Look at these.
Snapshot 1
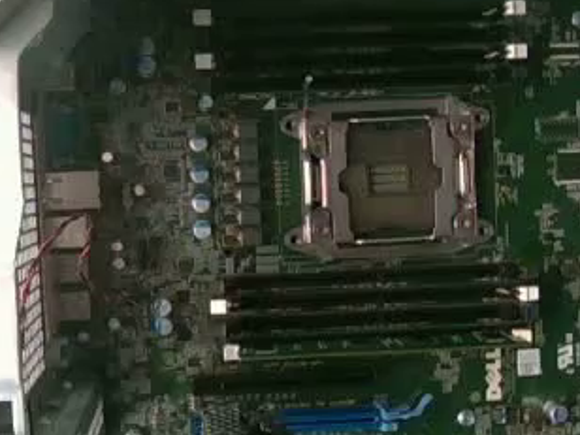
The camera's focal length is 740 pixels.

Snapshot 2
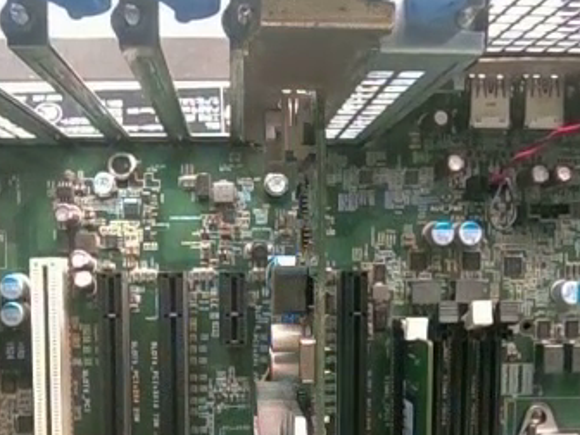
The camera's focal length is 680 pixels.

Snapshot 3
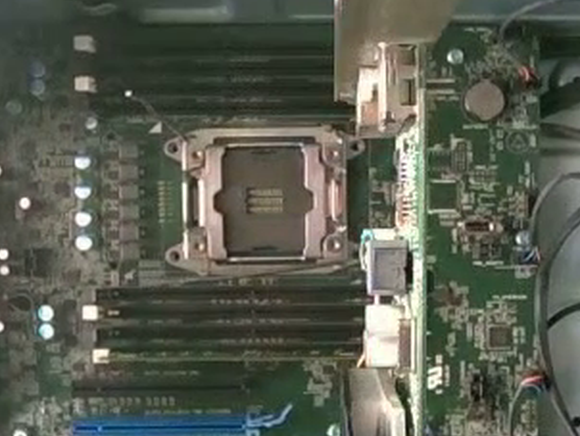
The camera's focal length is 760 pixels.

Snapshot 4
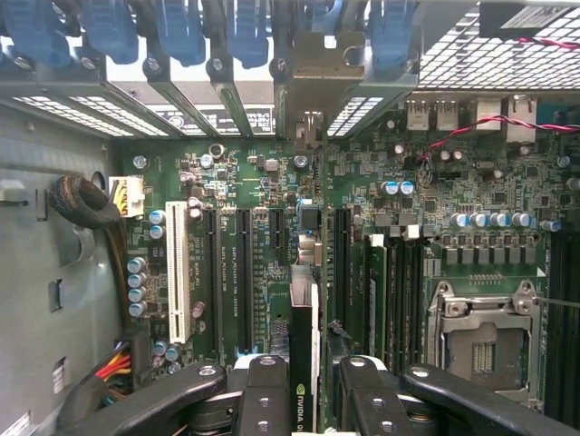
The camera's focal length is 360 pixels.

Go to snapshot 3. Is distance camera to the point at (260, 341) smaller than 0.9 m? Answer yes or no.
Yes.
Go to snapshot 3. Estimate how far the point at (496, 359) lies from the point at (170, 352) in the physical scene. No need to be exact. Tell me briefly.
Just about 0.17 m.
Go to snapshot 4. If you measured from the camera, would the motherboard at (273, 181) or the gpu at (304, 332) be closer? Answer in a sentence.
The gpu is the nearer one.
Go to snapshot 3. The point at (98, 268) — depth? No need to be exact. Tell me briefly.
Roughly 0.40 m from the viewpoint.
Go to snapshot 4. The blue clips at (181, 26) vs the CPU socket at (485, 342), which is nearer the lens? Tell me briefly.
The blue clips.
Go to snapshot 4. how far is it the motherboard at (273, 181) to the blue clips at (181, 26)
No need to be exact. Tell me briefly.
Just about 0.13 m.
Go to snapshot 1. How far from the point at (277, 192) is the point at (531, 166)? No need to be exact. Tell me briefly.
Approximately 0.13 m.
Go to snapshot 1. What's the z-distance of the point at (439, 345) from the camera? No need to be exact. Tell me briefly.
About 0.36 m from the camera.
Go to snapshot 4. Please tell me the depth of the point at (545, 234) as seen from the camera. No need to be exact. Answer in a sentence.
The camera is 0.23 m from the point at (545, 234).
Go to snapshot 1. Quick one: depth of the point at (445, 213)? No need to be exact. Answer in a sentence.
It's roughly 0.37 m from the lens.
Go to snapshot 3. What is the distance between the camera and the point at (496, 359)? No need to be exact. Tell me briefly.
0.39 m.
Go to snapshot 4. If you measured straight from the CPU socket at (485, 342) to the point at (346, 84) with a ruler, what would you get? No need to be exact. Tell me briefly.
Roughly 0.20 m in a straight line.
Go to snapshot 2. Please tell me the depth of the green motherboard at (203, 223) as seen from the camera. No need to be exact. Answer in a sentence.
It's 0.23 m away.
